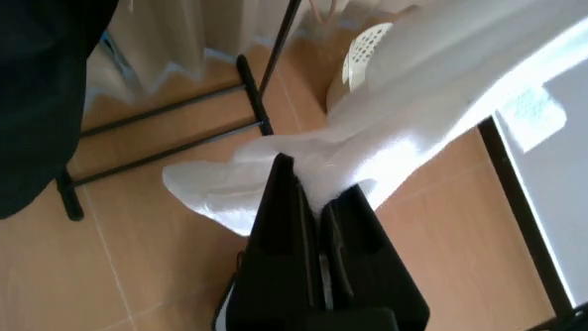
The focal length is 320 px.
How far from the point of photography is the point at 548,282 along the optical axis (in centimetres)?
144.4

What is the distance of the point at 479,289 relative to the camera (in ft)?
4.604

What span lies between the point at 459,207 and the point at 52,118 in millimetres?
1494

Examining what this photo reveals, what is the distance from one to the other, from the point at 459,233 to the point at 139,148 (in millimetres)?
1363

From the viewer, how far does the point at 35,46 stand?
0.335 metres

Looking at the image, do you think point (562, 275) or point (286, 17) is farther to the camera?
point (562, 275)

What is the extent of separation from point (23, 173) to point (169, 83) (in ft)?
2.906

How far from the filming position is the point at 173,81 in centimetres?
124.7

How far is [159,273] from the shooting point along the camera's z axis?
1128 mm

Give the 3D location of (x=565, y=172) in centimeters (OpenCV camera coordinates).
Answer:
(103.2, 2.9, 126.2)

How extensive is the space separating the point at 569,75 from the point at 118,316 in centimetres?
175.8

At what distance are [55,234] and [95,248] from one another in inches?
5.53

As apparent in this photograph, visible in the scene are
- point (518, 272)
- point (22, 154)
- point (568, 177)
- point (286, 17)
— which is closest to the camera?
point (22, 154)

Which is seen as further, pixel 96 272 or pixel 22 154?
pixel 96 272

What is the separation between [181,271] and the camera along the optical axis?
3.765 feet

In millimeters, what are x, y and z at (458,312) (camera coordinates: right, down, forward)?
(686, 615, 1361)

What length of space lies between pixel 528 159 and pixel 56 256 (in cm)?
184.4

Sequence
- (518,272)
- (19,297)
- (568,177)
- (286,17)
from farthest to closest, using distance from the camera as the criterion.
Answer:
(518,272)
(568,177)
(19,297)
(286,17)

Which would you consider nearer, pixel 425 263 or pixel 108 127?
pixel 108 127

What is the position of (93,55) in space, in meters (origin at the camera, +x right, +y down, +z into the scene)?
(-0.548, -0.303, 0.868)

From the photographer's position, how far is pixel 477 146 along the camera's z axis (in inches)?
59.93

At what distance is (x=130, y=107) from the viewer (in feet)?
3.922

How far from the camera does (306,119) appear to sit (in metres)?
1.347
